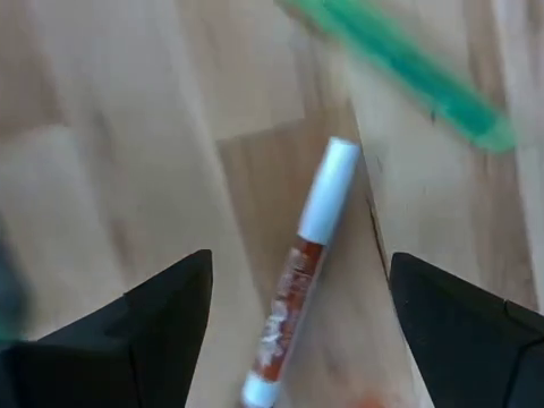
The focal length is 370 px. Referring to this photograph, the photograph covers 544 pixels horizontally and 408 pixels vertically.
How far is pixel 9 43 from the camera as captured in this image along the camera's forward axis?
4.53 inches

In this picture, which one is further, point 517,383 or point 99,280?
point 99,280

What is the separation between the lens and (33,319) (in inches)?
5.09

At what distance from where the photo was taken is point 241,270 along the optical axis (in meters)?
0.120

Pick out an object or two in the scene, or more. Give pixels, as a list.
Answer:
- reddish-brown printed band (296, 278)

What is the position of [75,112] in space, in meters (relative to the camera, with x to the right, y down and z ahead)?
(-0.062, -0.029, 0.117)

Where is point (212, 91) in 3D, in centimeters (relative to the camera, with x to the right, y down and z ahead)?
(-1.8, -3.4, 11.2)

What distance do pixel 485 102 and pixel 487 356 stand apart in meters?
0.072

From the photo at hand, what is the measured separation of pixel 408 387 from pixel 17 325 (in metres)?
0.135

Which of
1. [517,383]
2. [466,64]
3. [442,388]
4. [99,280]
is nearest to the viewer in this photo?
[517,383]

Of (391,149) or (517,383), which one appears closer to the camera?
(517,383)

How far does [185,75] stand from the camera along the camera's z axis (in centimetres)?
11.2

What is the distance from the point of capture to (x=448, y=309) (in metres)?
0.078

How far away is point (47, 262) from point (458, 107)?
14.1 cm

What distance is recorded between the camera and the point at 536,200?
108 millimetres

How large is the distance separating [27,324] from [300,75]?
0.126 metres

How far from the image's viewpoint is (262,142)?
11.3cm

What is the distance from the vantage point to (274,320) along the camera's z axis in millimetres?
118
